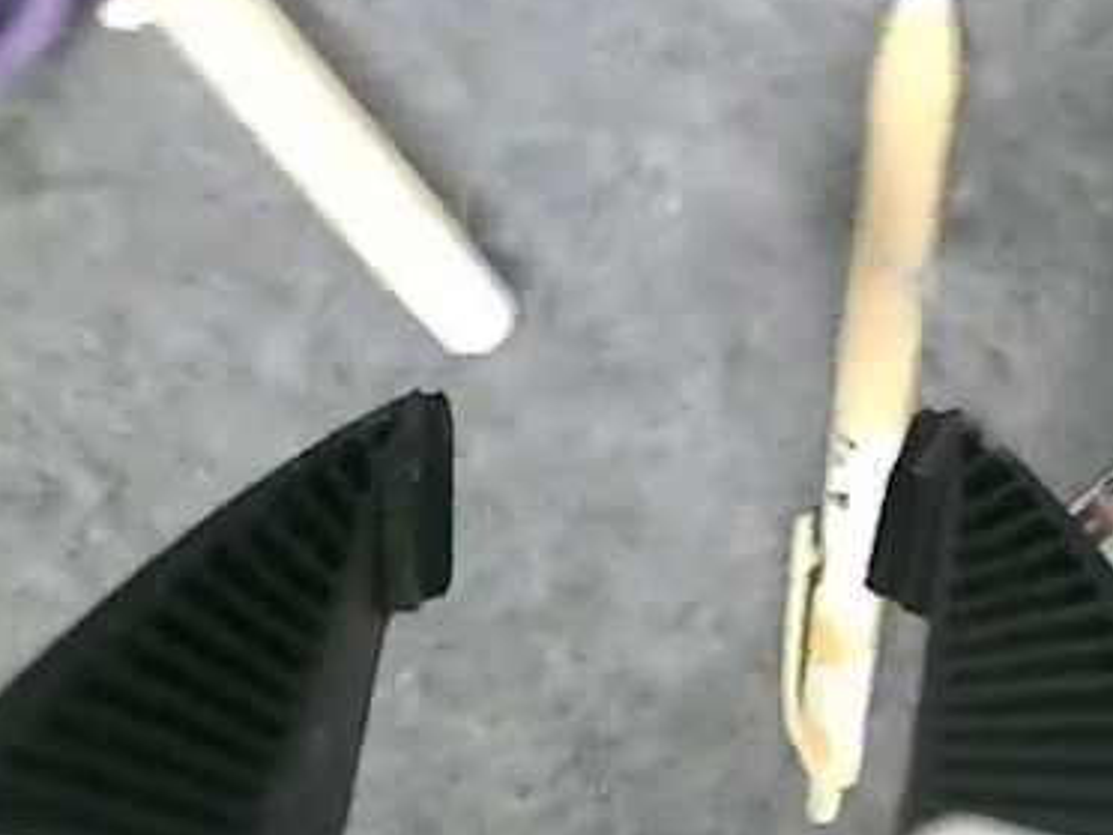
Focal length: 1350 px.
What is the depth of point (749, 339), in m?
0.21
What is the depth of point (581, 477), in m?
0.21
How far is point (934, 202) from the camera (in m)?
0.20
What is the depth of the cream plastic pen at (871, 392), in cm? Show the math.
Physical span ≈ 1.3 cm
Edges: (833, 386), (919, 400)
Apparent span = √((919 - 833)² + (400 - 386)²) = 87 px
Depth = focal length × physical span / apparent span = 1350 × 1.3 / 87 = 20.2 cm
